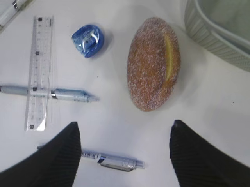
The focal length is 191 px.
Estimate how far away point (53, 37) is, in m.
0.28
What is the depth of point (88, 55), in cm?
26.0
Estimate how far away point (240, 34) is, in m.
0.26
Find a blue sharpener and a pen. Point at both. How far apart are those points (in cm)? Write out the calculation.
Blue sharpener: at (88, 40), depth ≈ 25.6 cm
Pen: at (51, 94), depth ≈ 26.8 cm
Difference in the image plane ≈ 9.0 cm
Depth difference = 26.8 − 25.6 = 1.2 cm
Distance = √(difference in the image plane² + depth difference²) = √(9.0² + 1.2²) = 9.1 cm
